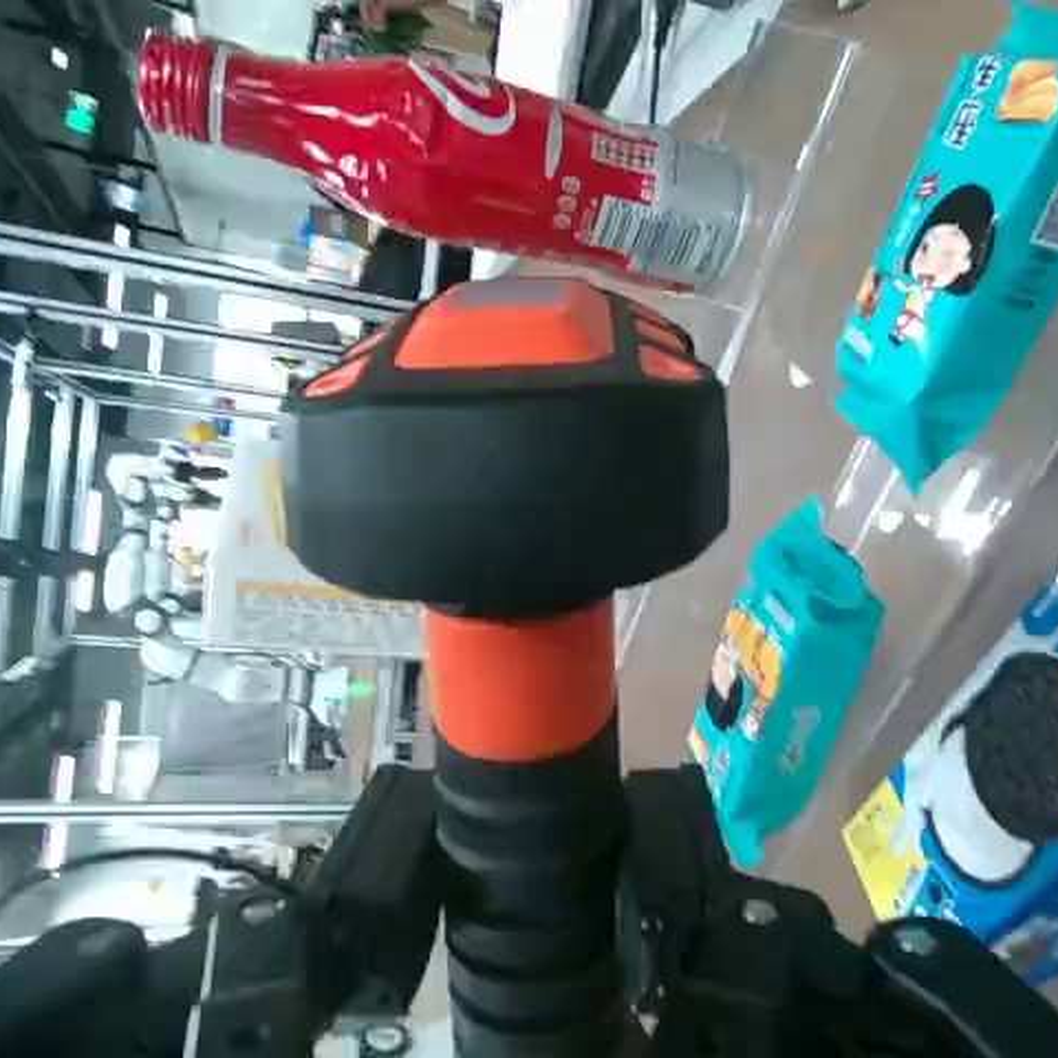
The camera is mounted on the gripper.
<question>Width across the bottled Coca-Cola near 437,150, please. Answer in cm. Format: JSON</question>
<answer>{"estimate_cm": 5.0}</answer>
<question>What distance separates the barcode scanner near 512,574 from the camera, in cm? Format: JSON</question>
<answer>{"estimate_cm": 8.9}</answer>
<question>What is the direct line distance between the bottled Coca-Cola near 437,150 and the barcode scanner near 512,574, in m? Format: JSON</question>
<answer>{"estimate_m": 0.205}</answer>
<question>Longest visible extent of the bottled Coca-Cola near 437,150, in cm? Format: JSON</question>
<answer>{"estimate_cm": 18.5}</answer>
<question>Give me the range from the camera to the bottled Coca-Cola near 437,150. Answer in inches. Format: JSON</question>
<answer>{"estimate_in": 9.9}</answer>
